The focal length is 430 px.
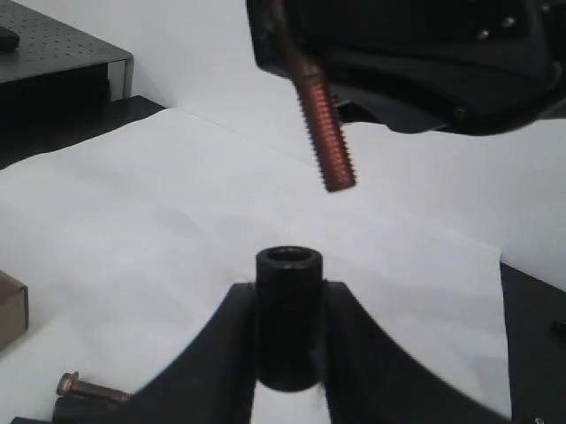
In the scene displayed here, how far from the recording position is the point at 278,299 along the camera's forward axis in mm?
107

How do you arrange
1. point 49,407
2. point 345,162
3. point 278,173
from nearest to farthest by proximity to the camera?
point 345,162 < point 49,407 < point 278,173

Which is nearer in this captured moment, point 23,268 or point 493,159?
point 23,268

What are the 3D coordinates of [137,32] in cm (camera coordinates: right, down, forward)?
(-24.5, -28.9, 76.6)

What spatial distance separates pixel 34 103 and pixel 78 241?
30.2 cm

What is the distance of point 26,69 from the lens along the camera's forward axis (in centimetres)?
63.0

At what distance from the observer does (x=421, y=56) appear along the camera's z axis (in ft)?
0.351

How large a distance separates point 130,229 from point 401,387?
1.511 feet

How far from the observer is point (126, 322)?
389 mm

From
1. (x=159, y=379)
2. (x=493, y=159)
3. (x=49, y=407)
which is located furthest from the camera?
(x=493, y=159)

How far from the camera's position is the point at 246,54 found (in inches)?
27.29

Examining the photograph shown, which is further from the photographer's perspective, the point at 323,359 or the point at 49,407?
the point at 49,407

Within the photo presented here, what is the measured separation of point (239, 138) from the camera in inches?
29.75

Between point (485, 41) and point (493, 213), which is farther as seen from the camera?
point (493, 213)

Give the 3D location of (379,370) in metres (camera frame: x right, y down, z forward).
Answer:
(0.018, 0.030, 0.075)

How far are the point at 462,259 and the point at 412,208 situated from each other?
10.5 cm

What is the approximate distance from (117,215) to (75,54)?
37.0 centimetres

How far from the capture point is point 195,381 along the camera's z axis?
7.2 centimetres

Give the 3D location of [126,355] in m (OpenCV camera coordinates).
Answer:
(-0.125, 0.133, 0.364)

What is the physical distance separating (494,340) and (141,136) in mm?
552

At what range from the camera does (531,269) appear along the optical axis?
0.640 m

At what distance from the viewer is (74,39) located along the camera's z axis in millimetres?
772

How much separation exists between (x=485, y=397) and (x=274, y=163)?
1.423 feet
